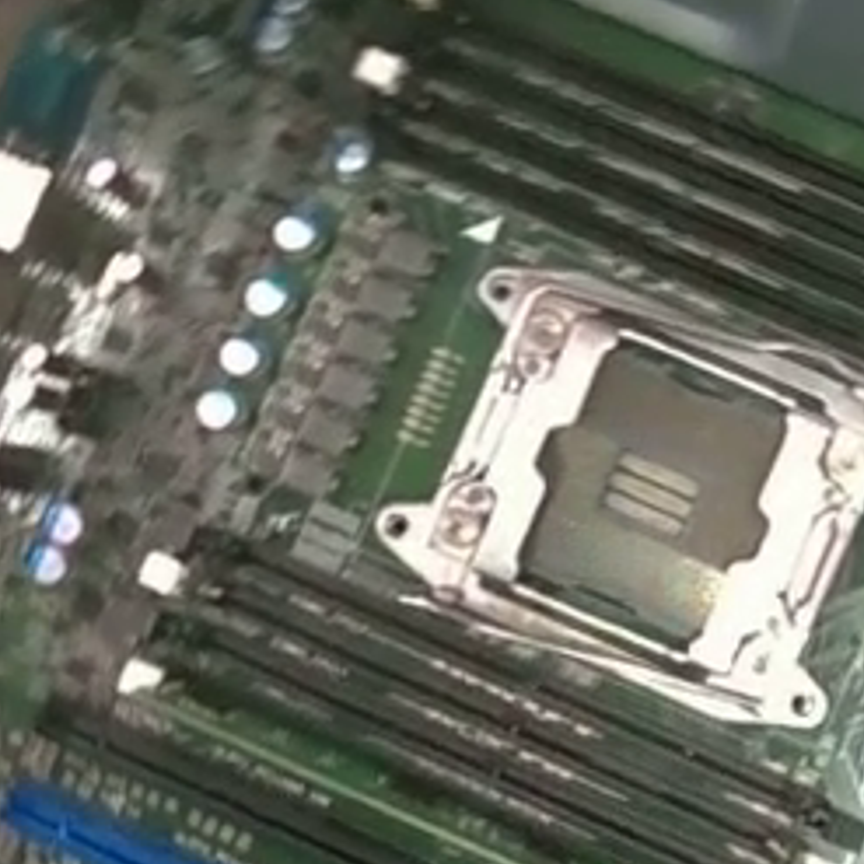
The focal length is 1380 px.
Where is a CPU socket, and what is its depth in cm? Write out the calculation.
Position in the image: (662, 477)
Edge pixels: (472, 416), (838, 576)
Span in the image = sqrt((838 - 472)**2 + (576 - 416)**2) = 399 px
True span ~ 8.5 cm
Depth = focal length * true span / span in the image = 1380 * 8.5 / 399 = 29.4 cm
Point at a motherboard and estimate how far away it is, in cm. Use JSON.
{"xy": [578, 515], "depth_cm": 29.5}
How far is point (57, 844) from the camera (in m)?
0.295
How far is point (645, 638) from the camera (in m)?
0.294
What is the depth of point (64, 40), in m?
0.302
